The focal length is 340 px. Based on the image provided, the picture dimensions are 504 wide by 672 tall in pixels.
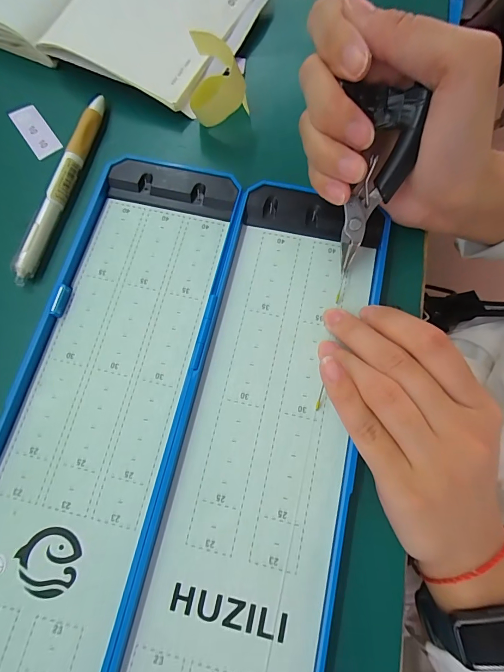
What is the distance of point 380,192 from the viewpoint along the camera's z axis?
0.175 meters

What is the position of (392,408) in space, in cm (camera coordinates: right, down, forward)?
(5.8, 3.0, 14.1)

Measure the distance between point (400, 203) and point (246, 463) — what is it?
0.161 meters

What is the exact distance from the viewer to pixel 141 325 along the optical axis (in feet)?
0.629

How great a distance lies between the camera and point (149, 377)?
184 millimetres

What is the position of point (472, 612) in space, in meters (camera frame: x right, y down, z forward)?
(0.107, 0.134, 0.164)

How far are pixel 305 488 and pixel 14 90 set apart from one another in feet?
1.183

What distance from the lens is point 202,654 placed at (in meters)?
0.148

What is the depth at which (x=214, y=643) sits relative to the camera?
0.149 meters

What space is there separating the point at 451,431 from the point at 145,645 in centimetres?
16.2

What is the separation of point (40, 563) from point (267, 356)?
146 mm

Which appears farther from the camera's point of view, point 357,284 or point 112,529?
point 357,284

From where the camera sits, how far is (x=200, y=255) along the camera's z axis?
20.4 centimetres

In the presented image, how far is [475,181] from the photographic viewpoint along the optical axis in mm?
160

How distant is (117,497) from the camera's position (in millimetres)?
167

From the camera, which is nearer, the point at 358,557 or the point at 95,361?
the point at 358,557

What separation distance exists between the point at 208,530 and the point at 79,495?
2.60 inches

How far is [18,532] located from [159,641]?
0.273 ft

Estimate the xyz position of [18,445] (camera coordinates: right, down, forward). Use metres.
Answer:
(-0.120, 0.056, 0.175)

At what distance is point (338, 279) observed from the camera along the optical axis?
19.6cm

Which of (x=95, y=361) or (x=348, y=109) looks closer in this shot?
(x=348, y=109)
